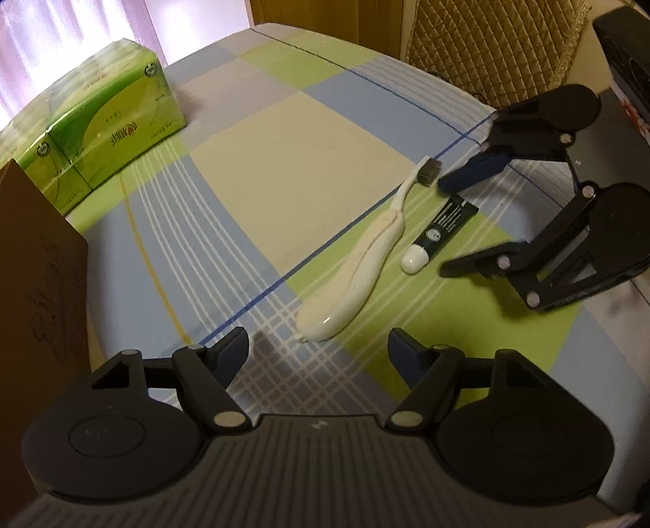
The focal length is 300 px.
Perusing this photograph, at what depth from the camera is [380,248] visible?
0.639 ft

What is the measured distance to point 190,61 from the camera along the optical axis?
14.77 inches

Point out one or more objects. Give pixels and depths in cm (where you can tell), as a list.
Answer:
- brown box (37, 293)
- small dark tube (441, 232): 19.2 cm
- white toothbrush (362, 260): 19.2 cm
- checked tablecloth (284, 171): 24.0 cm

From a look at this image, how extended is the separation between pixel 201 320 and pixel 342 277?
0.10 meters

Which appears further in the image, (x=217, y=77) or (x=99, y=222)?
(x=217, y=77)

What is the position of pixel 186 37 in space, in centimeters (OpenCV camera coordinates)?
(-37.0, -61.9, 61.0)

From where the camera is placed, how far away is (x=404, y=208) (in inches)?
8.56

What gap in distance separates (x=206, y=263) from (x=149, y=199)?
99 millimetres

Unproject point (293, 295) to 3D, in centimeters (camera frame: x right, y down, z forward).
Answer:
(-1.7, 2.1, 19.0)

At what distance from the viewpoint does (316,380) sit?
0.16 m

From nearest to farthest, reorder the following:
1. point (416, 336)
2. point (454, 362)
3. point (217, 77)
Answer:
point (454, 362) → point (416, 336) → point (217, 77)

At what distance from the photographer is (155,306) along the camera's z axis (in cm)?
19.0

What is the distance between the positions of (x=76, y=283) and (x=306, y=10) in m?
0.64

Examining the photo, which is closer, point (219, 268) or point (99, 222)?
point (219, 268)

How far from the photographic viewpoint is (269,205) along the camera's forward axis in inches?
8.83

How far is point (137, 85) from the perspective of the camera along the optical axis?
0.21 m

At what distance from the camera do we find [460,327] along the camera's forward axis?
172 millimetres

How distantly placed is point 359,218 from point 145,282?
0.17m
